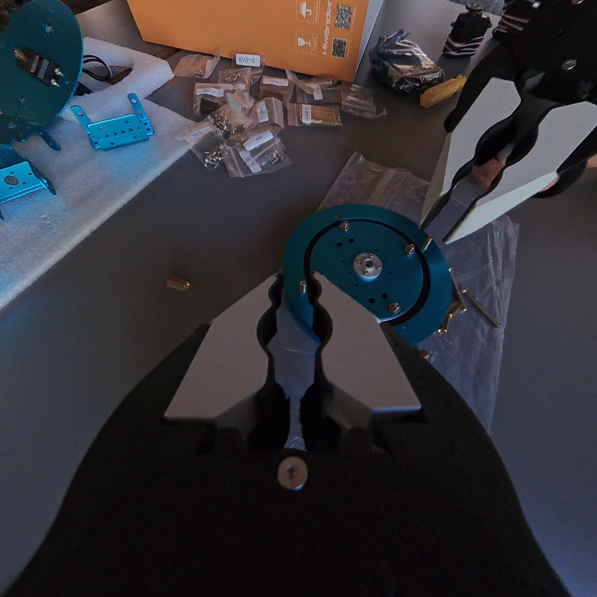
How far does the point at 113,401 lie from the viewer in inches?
6.23

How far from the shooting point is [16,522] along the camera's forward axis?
132mm

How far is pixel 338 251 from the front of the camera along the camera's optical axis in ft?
0.593

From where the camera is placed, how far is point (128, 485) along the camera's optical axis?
0.051 meters

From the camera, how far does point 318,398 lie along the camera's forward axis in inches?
6.47

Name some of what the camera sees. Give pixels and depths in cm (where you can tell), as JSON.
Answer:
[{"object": "small steel stud", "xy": [303, 285]}, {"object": "round blue anodized disc assembly", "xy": [368, 274], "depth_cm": 17.2}]

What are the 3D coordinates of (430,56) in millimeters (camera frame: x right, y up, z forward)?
(186, 339, 352)

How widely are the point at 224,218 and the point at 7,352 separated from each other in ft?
0.574

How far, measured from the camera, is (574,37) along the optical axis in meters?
0.146

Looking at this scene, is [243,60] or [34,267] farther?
[243,60]

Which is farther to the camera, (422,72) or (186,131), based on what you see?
(422,72)

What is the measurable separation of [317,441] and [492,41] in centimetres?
59.8

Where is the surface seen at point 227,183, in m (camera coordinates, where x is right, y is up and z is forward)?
(-0.067, 0.109, 0.238)

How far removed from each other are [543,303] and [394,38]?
1.113 feet

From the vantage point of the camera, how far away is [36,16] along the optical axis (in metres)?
0.234

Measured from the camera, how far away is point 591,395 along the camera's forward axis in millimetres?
175

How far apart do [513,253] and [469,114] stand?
125 mm

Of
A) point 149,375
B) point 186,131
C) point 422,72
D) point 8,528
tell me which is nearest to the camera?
point 149,375
